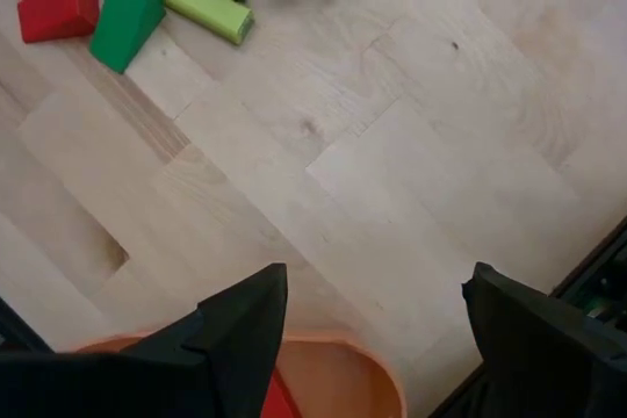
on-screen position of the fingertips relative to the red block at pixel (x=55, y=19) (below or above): Below.
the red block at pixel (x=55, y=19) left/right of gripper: Left.
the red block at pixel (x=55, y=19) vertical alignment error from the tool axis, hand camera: Up: 9.1 cm.
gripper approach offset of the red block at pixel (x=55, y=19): 20.4 cm.
